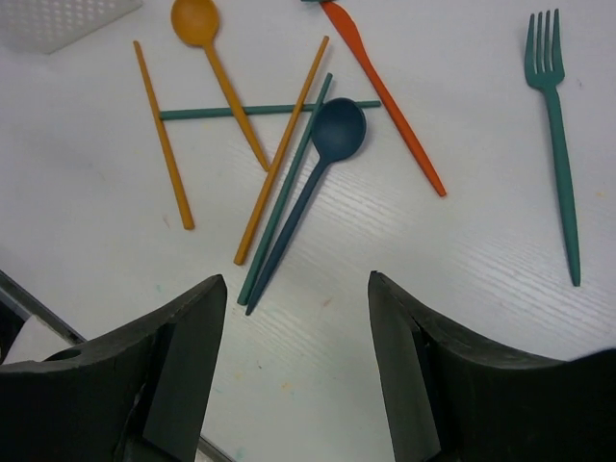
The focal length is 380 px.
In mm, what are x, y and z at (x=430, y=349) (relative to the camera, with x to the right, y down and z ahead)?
(25, 24, 78)

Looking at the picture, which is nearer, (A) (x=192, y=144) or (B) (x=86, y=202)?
(A) (x=192, y=144)

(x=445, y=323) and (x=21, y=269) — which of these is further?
(x=21, y=269)

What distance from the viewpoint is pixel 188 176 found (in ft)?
1.032

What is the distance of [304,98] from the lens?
0.951 ft

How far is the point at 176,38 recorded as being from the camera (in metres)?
0.334

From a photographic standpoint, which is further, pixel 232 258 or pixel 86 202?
pixel 86 202

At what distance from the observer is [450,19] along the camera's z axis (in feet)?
0.902

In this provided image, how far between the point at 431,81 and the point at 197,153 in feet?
0.626

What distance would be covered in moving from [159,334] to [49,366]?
2.6 centimetres

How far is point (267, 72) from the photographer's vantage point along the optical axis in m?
0.307

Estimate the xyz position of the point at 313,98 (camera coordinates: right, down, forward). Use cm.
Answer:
(0.3, -10.5, 29.4)

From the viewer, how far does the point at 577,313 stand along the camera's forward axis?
0.234m

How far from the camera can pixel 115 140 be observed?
1.108ft

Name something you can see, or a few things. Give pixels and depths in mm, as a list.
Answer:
- dark blue spoon (317, 173): 280 mm
- red knife (388, 103): 276 mm
- teal fork (555, 135): 244 mm
- orange spoon (217, 67): 309 mm

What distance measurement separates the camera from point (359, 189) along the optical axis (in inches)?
10.92

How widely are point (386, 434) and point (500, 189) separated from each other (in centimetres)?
18.2

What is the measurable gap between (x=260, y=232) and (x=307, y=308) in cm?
6.8
